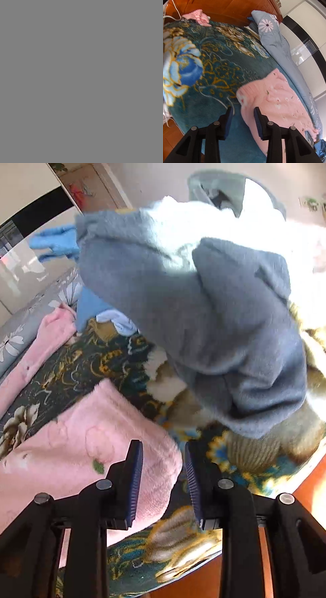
Input: If I'm looking through this camera, how far away is the surface at <262, 138>, in centimetres?
Output: 6.0cm
Input: Tell me how far into the scene the dark teal floral blanket at <206, 70> sits, measured from the camera. [centimetres]
Output: 16.8cm
Input: Under 100cm from the camera, the blue-grey daisy-print quilt at <276, 41>? Answer yes or no.
Output: yes
Input: What's the distance from my viewpoint to the fluffy pink garment at <276, 102>, in centimetres?
Output: 23.5cm
Input: Measure how far the surface at <287, 62> and the blue-grey daisy-print quilt at <276, 41> are from each other. [centimetres]
Output: 22.7cm
